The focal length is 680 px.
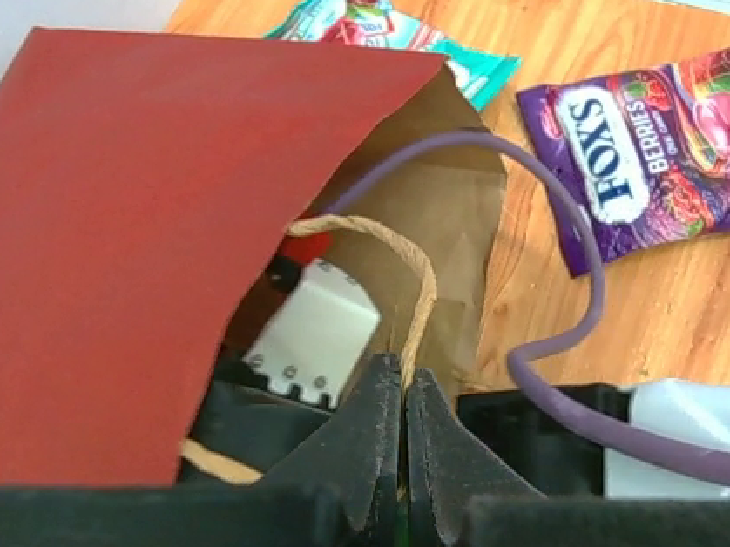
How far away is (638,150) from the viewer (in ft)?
1.306

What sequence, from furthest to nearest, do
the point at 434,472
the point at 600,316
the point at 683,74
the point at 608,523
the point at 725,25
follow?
the point at 725,25, the point at 683,74, the point at 600,316, the point at 434,472, the point at 608,523

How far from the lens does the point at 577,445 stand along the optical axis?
0.180 metres

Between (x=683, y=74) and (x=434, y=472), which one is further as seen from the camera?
(x=683, y=74)

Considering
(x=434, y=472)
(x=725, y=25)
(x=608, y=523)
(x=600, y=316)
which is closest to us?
(x=608, y=523)

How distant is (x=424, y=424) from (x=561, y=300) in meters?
0.318

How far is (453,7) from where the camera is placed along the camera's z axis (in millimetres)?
508

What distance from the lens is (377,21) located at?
0.486 m

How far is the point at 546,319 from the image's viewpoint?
39.9cm

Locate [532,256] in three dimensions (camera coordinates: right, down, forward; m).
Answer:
(0.104, -0.010, 0.417)

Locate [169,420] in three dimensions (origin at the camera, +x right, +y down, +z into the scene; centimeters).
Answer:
(-5.9, 4.5, 21.0)

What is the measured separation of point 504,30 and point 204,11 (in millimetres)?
239

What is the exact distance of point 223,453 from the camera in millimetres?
194

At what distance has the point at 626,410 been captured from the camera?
6.78 inches

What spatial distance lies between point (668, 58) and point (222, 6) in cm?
34.1

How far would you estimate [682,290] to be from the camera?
1.279 ft

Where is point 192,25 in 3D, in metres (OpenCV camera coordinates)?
(-0.135, -0.195, 0.548)

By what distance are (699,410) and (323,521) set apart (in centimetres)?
14.4

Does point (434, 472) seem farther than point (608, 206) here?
No

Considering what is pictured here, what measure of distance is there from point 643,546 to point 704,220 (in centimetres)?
39.6

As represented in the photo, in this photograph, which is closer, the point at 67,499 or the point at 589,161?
the point at 67,499

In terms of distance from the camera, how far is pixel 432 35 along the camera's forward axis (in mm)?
484

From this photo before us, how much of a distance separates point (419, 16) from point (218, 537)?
52.1 centimetres
